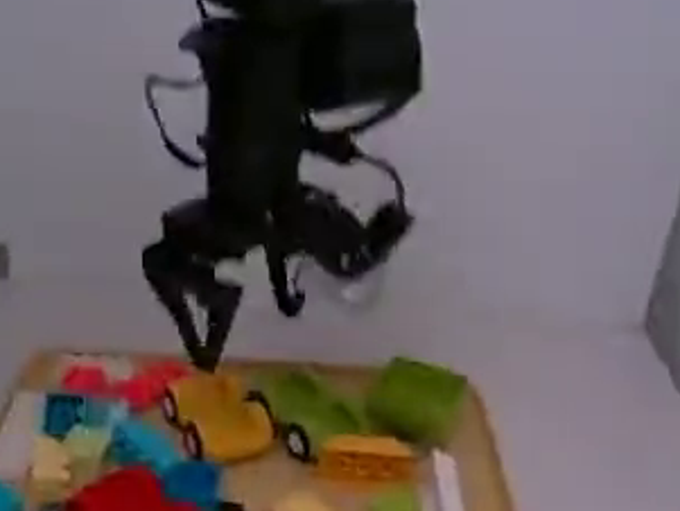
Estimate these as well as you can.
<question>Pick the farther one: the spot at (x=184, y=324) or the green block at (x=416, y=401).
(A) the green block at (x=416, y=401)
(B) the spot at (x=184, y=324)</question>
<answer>(A) the green block at (x=416, y=401)</answer>
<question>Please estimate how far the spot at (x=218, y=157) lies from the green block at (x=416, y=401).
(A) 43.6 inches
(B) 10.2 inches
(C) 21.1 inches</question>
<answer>(B) 10.2 inches</answer>
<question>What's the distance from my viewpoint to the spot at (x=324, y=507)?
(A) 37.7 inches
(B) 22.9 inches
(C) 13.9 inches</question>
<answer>(B) 22.9 inches</answer>
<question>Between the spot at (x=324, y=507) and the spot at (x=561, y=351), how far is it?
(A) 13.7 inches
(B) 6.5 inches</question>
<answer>(A) 13.7 inches</answer>
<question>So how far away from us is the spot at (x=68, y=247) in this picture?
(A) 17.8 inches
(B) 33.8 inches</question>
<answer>(B) 33.8 inches</answer>
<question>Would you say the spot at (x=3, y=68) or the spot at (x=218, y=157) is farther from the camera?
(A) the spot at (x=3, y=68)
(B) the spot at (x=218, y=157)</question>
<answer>(A) the spot at (x=3, y=68)</answer>
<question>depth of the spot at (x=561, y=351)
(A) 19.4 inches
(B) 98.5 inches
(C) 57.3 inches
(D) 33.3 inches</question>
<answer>(D) 33.3 inches</answer>
